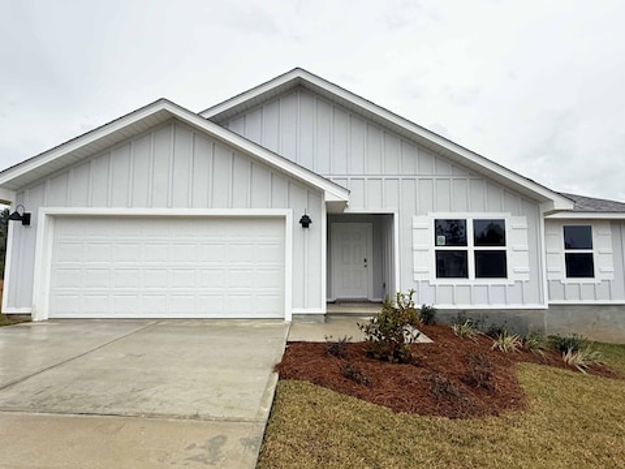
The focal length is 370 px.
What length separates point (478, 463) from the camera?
2.91m

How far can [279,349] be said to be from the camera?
565 centimetres

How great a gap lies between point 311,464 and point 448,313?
7.21 m

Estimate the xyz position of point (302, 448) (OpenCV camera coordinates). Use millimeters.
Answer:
(-76, 1651, 2878)

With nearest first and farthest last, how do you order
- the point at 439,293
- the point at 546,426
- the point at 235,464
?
the point at 235,464, the point at 546,426, the point at 439,293

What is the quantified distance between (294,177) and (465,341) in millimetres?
4831

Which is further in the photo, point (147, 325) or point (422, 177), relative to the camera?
point (422, 177)

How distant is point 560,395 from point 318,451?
360cm

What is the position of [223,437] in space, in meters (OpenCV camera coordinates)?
(-0.69, 1.57, 2.89)

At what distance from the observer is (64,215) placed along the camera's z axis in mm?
8234

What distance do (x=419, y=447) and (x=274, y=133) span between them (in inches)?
327

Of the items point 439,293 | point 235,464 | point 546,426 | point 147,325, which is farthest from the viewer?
point 439,293

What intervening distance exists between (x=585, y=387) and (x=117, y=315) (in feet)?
28.2

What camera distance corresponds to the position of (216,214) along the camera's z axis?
8250 millimetres

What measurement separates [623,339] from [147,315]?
39.9 feet

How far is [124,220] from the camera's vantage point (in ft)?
27.4

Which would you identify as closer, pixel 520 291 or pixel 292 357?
pixel 292 357

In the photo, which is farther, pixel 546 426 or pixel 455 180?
pixel 455 180

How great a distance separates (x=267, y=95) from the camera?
9.72 metres

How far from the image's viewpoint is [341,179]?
9.58 meters

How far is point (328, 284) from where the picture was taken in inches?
430

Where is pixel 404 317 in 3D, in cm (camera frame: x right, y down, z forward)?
(129, 116, 523)

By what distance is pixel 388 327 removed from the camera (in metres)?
5.25
